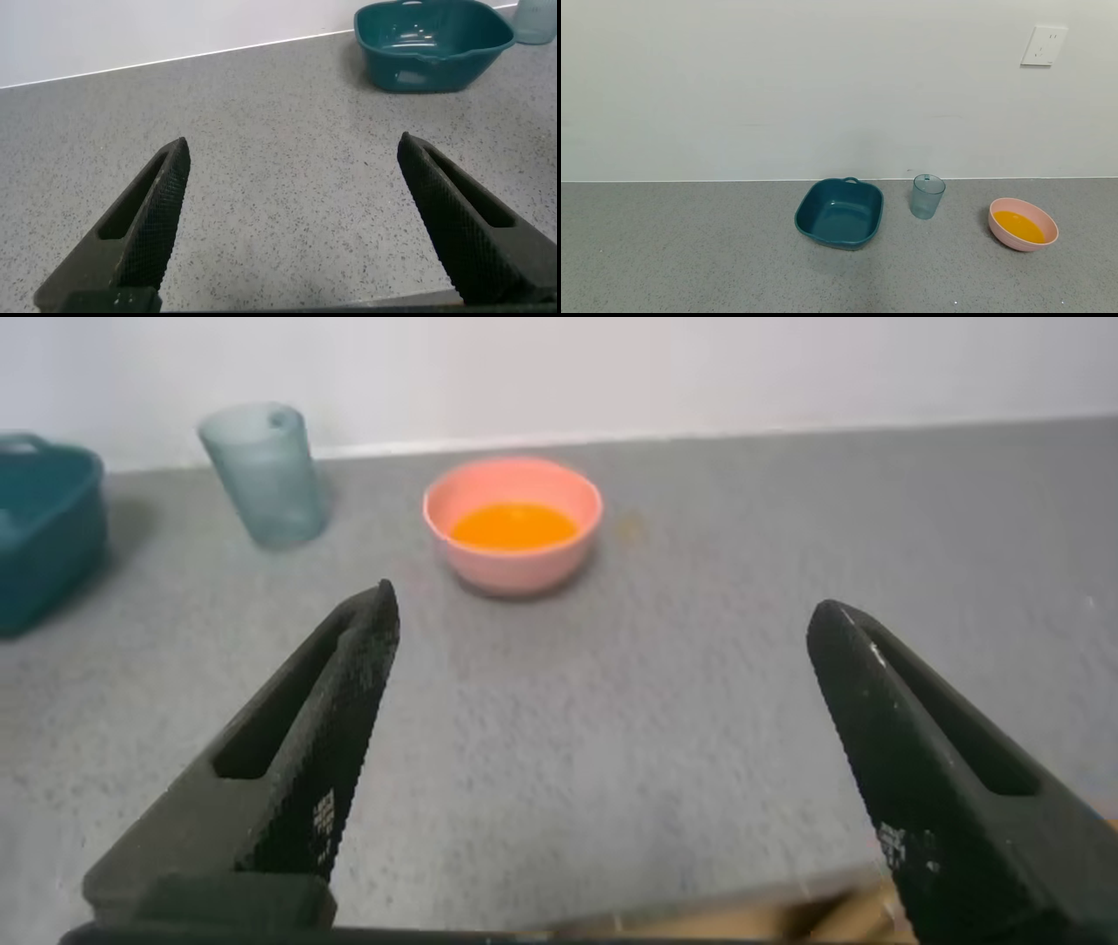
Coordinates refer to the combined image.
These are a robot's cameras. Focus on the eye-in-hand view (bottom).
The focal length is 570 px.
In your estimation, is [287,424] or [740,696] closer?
[740,696]

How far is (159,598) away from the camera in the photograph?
1.587 feet

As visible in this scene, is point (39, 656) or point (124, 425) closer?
point (39, 656)

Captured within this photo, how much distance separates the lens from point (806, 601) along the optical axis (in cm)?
49.6

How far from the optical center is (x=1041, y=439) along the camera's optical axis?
2.399ft

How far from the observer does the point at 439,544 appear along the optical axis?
44.8 centimetres

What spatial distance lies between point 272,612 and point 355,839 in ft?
0.76

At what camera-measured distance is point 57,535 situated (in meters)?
0.43

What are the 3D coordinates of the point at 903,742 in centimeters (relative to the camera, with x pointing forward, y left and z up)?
(8.8, -5.5, -1.6)

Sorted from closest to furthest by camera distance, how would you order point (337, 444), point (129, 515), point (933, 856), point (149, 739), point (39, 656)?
point (933, 856), point (149, 739), point (39, 656), point (129, 515), point (337, 444)

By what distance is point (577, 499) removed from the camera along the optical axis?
1.646 feet

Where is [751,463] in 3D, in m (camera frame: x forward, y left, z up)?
(0.672, -0.234, 0.208)

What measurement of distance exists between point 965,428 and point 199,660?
92.8cm

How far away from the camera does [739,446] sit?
0.70 m

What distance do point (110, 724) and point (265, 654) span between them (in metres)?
0.11

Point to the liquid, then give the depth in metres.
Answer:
[515, 526], 0.525 metres

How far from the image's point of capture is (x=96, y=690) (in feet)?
1.35

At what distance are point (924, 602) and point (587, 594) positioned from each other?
29.8 cm
